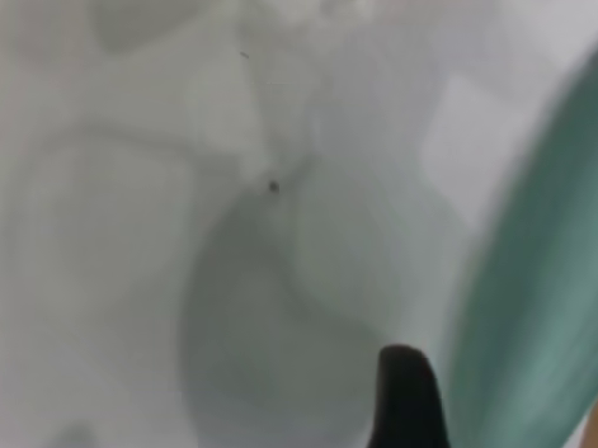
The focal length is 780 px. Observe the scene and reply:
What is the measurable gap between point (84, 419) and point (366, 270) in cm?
15.8

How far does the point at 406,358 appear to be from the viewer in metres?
0.121

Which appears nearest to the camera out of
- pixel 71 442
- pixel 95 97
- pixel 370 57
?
pixel 71 442

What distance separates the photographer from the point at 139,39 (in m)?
0.340

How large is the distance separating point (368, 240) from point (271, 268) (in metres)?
0.063

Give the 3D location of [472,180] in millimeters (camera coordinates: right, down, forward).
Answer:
(100, -25, 452)

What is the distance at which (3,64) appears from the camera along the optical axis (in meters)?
0.300

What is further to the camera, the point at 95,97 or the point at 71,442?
the point at 95,97

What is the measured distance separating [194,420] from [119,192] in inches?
3.83

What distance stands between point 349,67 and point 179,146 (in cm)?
12.0

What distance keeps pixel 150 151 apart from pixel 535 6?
32.5 centimetres

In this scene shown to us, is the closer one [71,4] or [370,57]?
[71,4]

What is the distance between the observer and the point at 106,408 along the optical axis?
0.291 meters

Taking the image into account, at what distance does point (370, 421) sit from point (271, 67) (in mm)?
176

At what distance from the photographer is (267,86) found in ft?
1.234

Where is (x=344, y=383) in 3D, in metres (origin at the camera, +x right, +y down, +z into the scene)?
(0.021, 0.074, 0.361)

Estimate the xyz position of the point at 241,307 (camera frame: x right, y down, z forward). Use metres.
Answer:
(-0.025, 0.037, 0.337)

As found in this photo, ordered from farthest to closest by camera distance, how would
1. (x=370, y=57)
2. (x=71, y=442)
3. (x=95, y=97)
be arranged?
(x=370, y=57)
(x=95, y=97)
(x=71, y=442)

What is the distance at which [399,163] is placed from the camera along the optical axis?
16.48 inches

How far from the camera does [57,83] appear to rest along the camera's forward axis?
0.312m

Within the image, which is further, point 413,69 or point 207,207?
point 413,69

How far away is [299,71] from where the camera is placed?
0.391 metres

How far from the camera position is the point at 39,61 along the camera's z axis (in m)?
0.309
